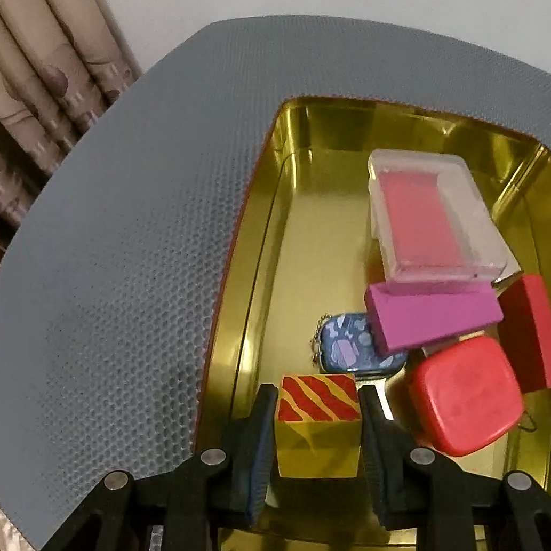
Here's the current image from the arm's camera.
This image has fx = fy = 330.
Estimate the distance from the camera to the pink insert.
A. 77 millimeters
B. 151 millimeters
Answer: B.
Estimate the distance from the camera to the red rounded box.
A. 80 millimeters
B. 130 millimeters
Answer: B.
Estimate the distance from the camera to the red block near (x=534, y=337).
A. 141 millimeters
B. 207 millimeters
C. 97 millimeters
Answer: A.
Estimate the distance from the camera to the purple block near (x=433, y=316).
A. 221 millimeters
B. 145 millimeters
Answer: B.
